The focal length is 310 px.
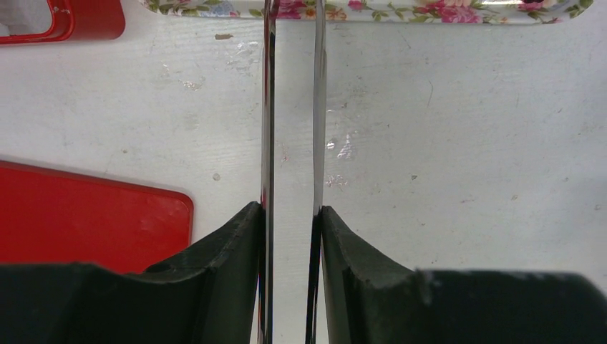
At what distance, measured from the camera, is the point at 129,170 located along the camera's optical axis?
0.26m

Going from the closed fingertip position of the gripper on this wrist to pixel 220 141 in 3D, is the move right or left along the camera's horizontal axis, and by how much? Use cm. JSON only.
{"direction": "left", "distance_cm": 6.0}

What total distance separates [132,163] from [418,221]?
25.4 cm

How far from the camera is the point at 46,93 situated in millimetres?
233

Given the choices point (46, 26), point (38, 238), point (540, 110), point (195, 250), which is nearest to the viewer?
point (195, 250)

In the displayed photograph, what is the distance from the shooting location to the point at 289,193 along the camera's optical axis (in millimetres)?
269

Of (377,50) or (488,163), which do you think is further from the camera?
(488,163)

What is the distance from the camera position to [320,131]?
24.6 cm

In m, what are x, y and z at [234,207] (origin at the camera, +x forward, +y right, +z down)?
(0.275, -0.060, 0.028)

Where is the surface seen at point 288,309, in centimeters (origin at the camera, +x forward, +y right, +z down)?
(32.6, -1.4, 14.1)

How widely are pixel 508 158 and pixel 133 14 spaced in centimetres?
30.7

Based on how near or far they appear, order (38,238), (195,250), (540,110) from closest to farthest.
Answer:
(195,250), (540,110), (38,238)

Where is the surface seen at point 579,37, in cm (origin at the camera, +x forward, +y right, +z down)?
(21.7, 19.7, -9.8)

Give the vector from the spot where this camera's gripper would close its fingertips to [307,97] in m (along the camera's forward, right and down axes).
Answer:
(0.086, 0.009, -0.076)

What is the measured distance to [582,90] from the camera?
0.762 feet

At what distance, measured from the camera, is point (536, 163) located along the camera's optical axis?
0.843 ft

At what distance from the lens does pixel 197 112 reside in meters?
0.24

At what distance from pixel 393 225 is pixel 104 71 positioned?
0.27 meters

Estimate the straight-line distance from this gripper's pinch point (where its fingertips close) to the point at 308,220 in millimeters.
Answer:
134

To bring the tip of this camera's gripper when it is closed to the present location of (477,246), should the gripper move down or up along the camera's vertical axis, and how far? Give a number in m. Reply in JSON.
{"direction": "down", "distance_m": 0.051}

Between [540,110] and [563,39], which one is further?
[540,110]

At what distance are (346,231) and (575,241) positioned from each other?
1.016 feet

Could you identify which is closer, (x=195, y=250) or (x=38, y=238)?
(x=195, y=250)

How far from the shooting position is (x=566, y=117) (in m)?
0.24

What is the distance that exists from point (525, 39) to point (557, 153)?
0.10 meters

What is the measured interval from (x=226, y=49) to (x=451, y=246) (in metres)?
0.26

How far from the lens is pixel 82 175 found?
26.1 centimetres
